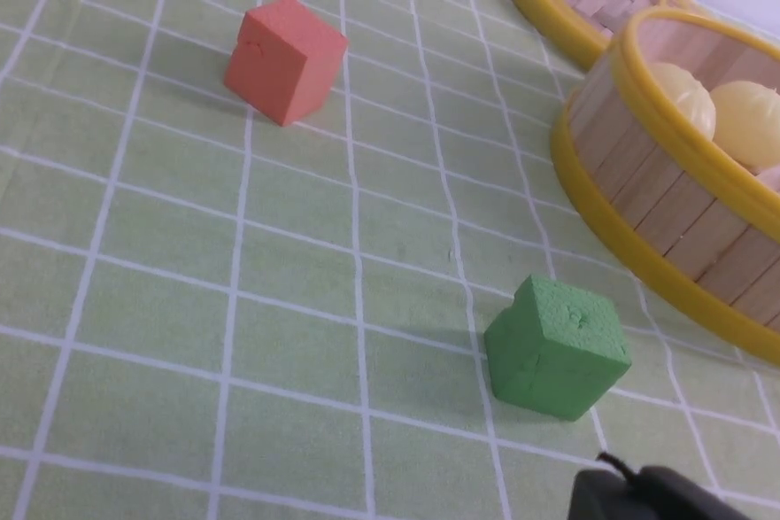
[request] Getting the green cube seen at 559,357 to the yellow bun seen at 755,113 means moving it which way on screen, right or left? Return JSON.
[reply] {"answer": "right"}
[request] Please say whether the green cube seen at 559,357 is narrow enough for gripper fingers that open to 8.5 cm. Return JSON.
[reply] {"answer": true}
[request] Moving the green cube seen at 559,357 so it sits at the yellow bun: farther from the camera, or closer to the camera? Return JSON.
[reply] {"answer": "farther"}
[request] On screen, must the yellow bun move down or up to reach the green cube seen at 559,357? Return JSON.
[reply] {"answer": "down"}
